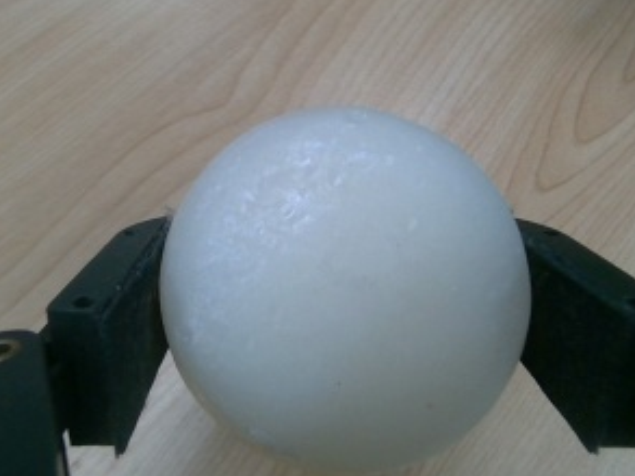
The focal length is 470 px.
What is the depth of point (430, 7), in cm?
20.5
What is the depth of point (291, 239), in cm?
6.9
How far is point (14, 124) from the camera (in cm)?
18.5
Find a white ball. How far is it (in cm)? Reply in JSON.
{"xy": [345, 280], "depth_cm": 6.8}
